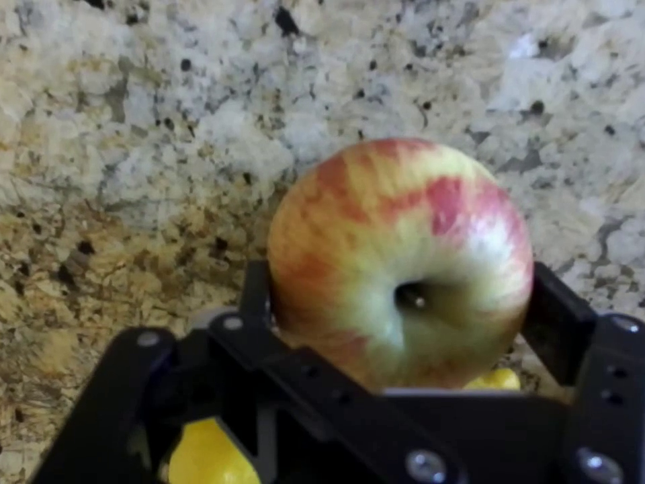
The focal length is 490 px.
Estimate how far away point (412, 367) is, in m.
0.148
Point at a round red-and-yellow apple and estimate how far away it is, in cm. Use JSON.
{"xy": [400, 257], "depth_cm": 13.4}
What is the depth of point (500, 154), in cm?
18.5
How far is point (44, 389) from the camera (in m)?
0.244
